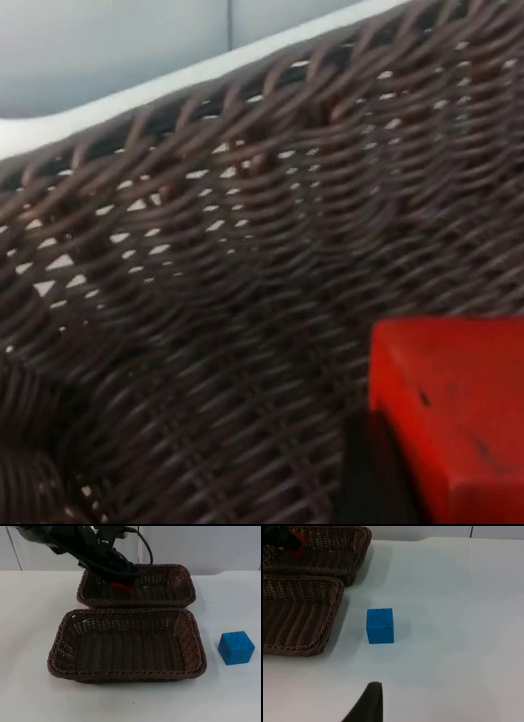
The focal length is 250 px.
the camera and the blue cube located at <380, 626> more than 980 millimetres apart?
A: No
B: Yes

A: No

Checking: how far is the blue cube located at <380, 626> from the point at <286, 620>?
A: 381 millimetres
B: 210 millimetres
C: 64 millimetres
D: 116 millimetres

B: 210 millimetres

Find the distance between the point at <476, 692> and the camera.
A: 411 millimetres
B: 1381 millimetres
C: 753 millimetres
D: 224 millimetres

A: 411 millimetres

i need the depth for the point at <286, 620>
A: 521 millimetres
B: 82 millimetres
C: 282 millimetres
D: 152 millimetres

A: 521 millimetres

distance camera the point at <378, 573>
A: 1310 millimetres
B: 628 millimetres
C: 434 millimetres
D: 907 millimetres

B: 628 millimetres

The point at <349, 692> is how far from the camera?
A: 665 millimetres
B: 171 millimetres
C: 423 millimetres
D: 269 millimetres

C: 423 millimetres

